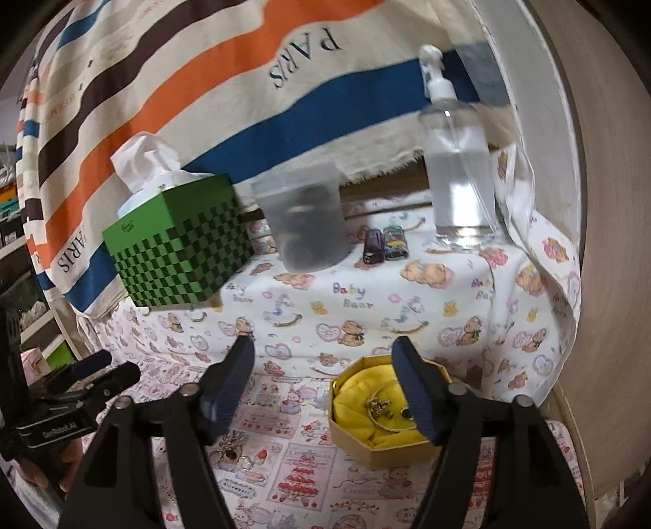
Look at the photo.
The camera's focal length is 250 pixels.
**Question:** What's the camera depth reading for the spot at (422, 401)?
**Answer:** 75 mm

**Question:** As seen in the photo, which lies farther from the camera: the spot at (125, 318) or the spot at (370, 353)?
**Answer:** the spot at (125, 318)

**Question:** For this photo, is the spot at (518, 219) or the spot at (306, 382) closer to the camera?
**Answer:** the spot at (518, 219)

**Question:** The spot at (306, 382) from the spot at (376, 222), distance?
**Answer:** 220 mm

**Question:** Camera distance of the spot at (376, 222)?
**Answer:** 303 mm

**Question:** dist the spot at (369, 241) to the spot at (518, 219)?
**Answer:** 161 mm

